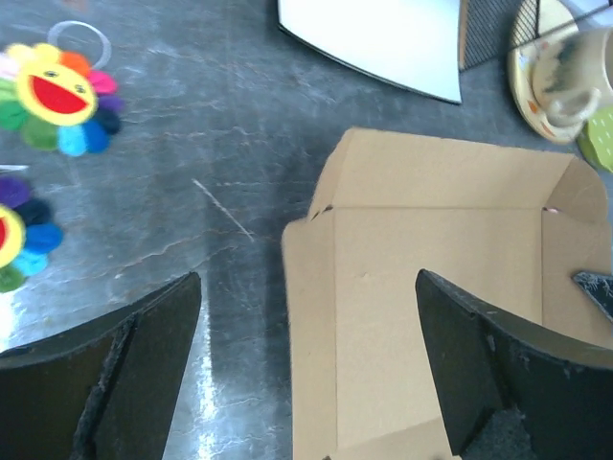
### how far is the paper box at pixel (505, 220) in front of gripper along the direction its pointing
Approx. 15.8cm.

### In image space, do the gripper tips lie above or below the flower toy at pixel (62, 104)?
Below.

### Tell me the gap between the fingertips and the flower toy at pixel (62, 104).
Approx. 19.0cm.

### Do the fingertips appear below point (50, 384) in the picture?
No.

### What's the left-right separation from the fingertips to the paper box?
Right by 19.0cm.

